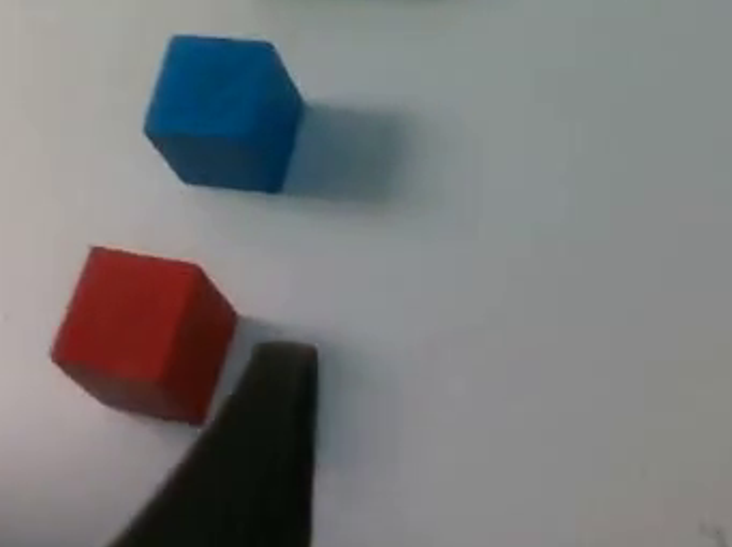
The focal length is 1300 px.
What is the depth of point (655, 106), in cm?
56.5
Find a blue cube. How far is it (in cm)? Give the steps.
Location: (224, 116)
Opposite edges: (216, 185), (231, 40)
Apparent size = √((231 − 216)² + (185 − 40)²) = 146 px
Real size ≈ 6.7 cm
Depth = focal length × real size / apparent size = 1300 × 6.7 / 146 = 59.7 cm
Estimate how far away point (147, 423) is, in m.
0.54
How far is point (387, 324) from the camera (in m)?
0.54
